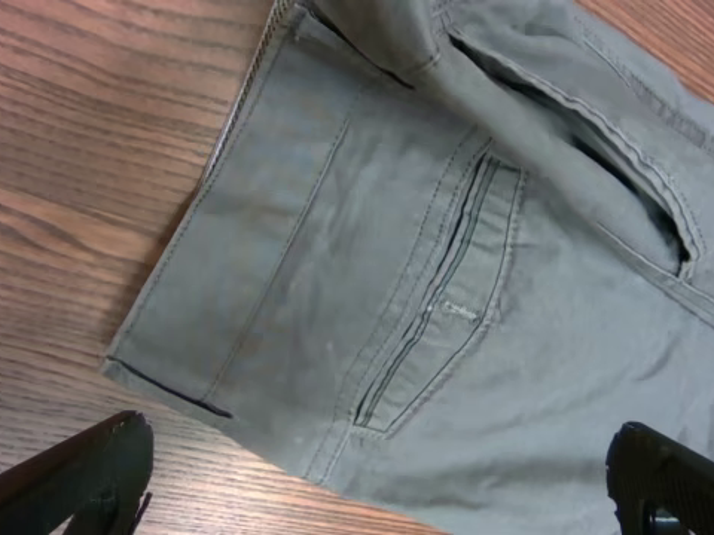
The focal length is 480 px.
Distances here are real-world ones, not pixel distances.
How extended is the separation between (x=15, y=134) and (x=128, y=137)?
36 millimetres

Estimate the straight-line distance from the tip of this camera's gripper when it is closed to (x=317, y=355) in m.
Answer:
0.126

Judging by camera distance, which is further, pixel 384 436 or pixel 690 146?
pixel 690 146

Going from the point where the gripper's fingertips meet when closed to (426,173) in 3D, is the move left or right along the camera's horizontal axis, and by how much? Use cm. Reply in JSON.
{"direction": "right", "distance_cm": 2.8}

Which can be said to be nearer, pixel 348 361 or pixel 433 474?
pixel 348 361

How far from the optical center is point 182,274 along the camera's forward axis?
197 mm

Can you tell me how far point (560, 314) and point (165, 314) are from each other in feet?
0.634

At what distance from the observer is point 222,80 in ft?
0.627

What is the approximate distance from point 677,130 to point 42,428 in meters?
0.335

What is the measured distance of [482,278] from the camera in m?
0.236

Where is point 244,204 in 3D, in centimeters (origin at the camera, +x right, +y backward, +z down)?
(-4.5, -20.0, -2.6)

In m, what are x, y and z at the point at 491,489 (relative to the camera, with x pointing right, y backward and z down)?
(0.073, -0.257, 0.121)

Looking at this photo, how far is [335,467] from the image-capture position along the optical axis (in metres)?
0.229

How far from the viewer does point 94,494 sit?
0.263ft

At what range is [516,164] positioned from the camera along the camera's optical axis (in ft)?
0.756

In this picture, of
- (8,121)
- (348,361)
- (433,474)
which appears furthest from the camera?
(433,474)

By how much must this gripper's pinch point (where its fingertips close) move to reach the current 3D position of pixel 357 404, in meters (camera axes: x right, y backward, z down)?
(-0.004, -0.133, 0.031)

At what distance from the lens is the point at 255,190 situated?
0.201m

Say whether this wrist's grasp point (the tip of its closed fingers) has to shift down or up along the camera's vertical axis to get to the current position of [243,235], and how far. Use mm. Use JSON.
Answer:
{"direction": "up", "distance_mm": 47}

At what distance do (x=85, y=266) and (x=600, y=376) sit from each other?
0.858 ft

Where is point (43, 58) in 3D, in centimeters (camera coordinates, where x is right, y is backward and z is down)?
(-11.0, -17.5, -7.3)

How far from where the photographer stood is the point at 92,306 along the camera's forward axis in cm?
19.1

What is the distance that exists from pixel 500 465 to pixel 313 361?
0.404ft

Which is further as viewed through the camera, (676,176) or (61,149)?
(676,176)

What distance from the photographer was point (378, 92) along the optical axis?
20.9 cm

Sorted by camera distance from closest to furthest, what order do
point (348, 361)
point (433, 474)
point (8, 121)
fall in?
point (8, 121) → point (348, 361) → point (433, 474)

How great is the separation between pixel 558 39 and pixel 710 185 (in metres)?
0.125
